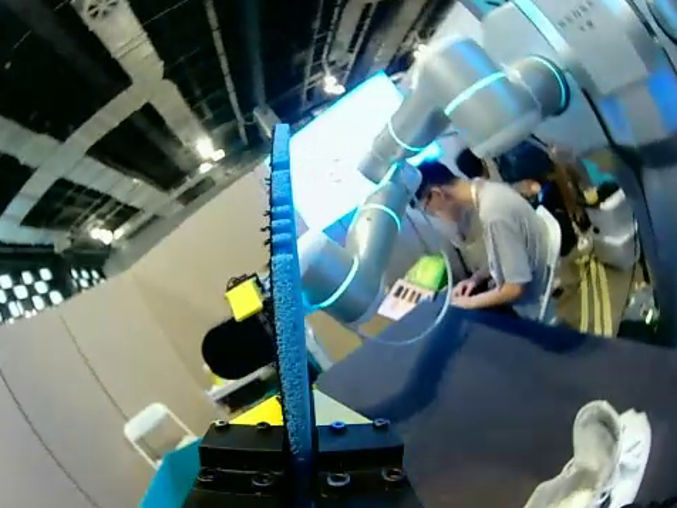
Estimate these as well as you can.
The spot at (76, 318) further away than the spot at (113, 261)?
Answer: Nope.
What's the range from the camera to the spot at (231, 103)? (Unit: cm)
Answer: It's roughly 518 cm from the lens.
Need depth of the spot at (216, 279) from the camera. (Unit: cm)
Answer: Its depth is about 230 cm.
